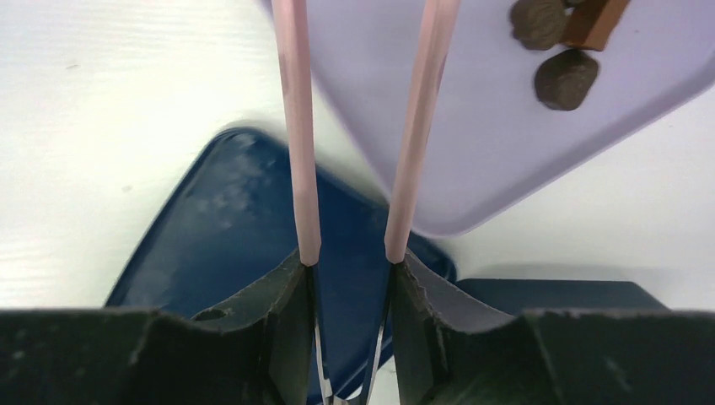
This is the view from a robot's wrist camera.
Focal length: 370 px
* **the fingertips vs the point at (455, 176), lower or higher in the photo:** lower
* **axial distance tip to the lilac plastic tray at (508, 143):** 0.086m
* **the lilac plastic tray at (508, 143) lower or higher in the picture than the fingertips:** higher
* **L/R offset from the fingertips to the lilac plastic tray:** right: 0.094m
